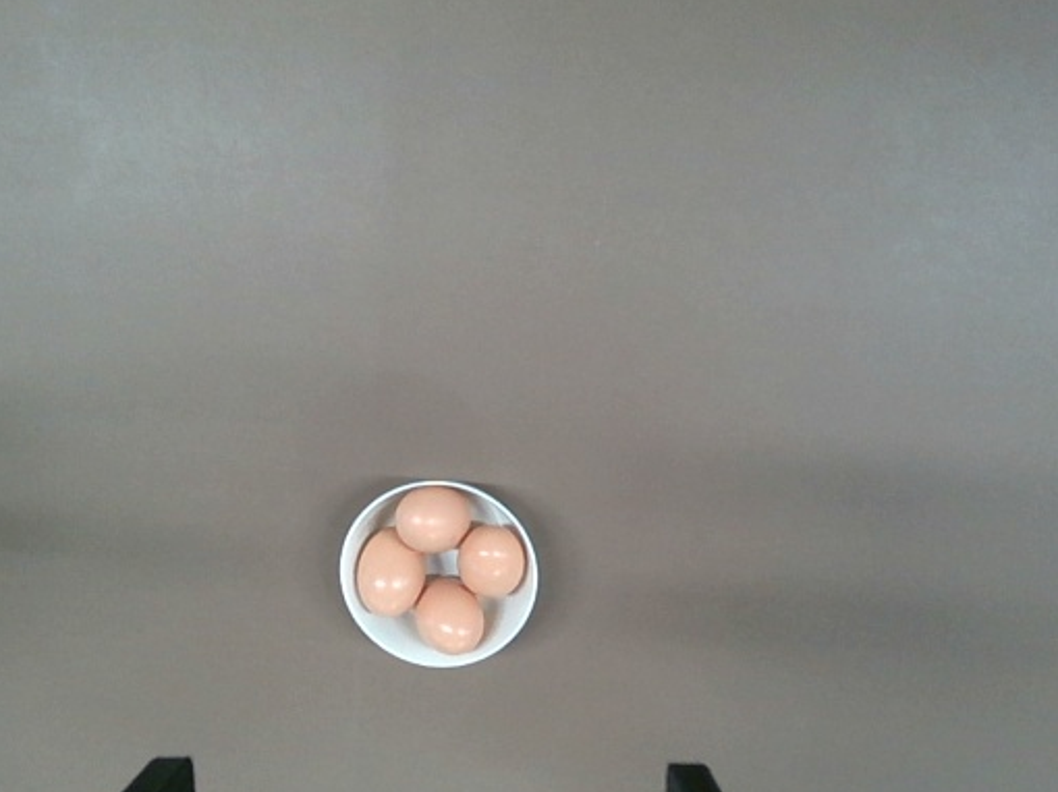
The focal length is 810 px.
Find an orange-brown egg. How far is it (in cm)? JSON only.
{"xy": [432, 517], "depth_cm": 46.6}
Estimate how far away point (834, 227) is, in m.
0.464
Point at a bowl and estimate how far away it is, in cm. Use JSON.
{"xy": [395, 635], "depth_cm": 50.2}
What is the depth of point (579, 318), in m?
0.485
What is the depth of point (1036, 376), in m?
0.480
